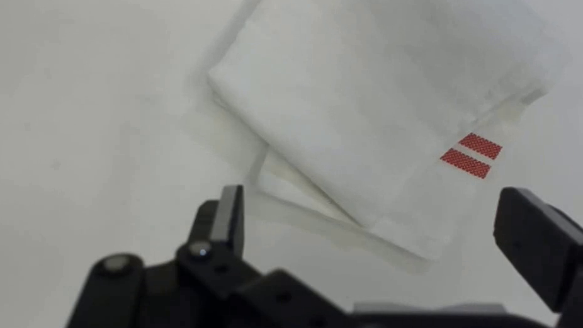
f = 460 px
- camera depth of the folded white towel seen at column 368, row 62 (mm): 283
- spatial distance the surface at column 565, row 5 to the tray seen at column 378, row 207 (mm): Not in the image
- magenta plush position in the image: Not in view
